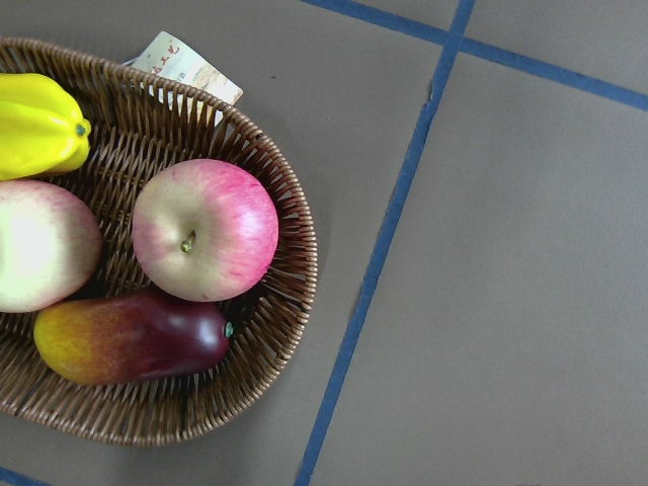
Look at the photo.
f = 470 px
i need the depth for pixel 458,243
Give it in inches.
approx. 12.7 inches
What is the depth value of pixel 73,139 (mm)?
approx. 279 millimetres
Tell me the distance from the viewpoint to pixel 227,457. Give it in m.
approx. 0.337 metres
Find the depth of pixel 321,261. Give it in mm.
approx. 327 millimetres
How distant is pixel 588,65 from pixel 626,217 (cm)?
approx. 10.5 centimetres
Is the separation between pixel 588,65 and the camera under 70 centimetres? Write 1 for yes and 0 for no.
1
